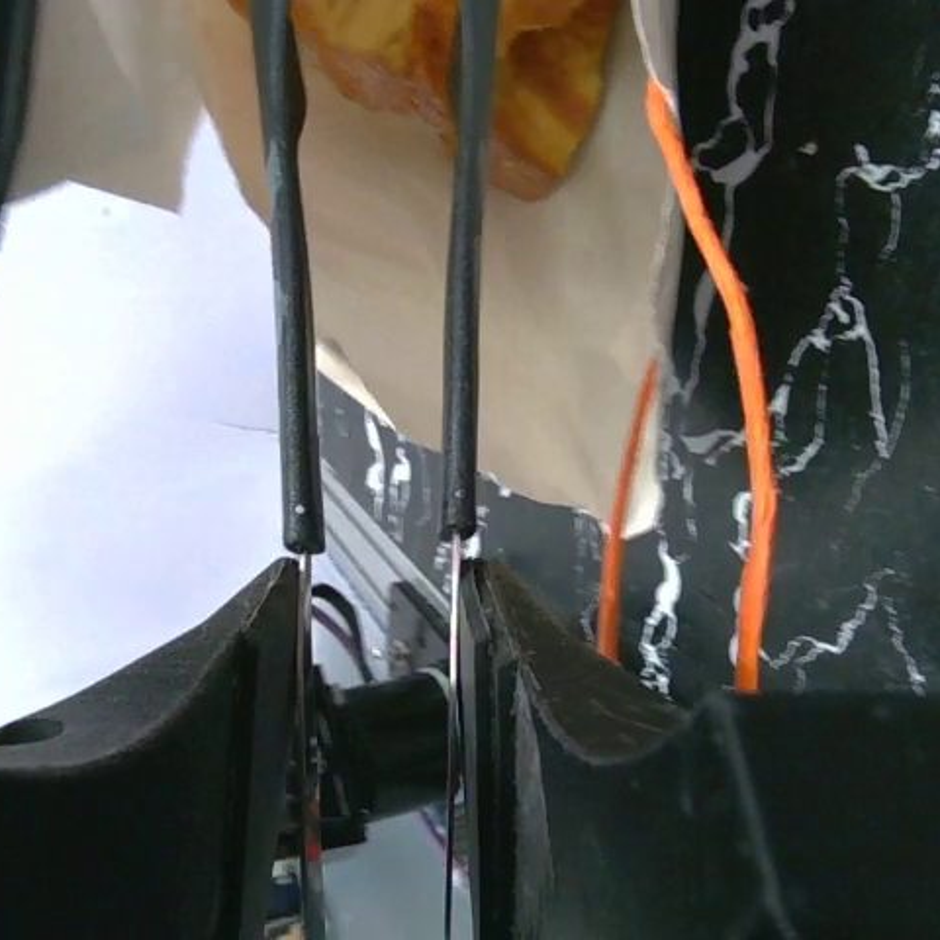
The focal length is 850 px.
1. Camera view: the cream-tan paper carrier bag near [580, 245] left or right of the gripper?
right
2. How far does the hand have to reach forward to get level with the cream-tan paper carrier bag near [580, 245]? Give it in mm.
142 millimeters
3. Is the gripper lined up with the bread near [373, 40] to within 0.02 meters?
no
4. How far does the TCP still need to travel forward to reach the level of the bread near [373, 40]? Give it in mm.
126 millimeters
